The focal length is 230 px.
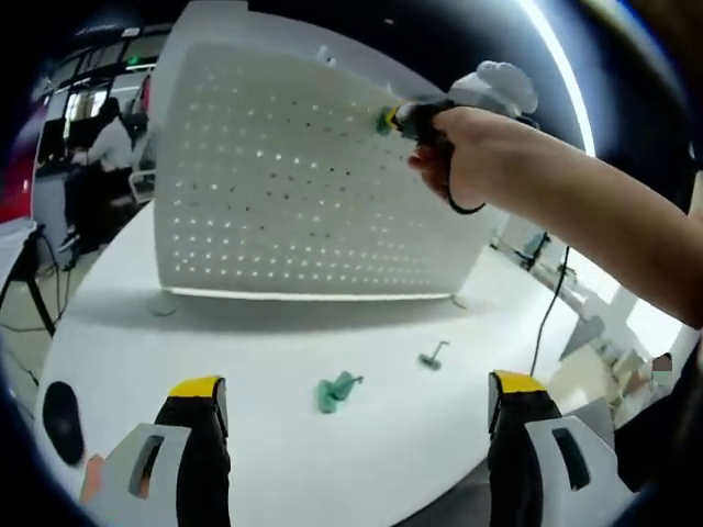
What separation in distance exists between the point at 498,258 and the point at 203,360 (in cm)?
178.4

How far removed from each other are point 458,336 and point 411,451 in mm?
312

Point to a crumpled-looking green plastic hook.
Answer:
(335, 389)

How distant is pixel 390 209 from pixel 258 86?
0.282 meters

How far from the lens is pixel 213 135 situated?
8.38 inches

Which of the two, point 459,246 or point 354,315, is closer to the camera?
point 354,315

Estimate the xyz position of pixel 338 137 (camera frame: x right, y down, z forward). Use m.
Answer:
(-0.022, -0.178, 0.283)

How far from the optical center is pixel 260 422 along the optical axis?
19.8 centimetres

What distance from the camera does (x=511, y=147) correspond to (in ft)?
0.322

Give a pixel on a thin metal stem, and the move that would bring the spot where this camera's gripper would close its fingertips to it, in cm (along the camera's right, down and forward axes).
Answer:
[436,350], offset (14.6, 9.4, 25.2)

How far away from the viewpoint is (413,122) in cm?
19.9

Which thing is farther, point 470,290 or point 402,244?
point 470,290

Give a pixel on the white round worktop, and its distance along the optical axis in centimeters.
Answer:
(220,340), 27.0 centimeters

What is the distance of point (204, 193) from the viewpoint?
24.8 centimetres

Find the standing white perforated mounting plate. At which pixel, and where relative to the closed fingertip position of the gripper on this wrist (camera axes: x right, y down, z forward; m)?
(286, 177), offset (-0.090, -0.173, 0.162)

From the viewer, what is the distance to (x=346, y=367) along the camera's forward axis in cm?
31.4

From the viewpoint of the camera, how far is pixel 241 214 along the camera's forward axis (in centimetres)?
28.7

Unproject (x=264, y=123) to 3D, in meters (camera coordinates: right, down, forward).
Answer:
(-0.113, -0.180, 0.233)

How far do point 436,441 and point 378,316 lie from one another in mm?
260

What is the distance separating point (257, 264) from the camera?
0.340m

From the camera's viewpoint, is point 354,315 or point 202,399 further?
point 354,315
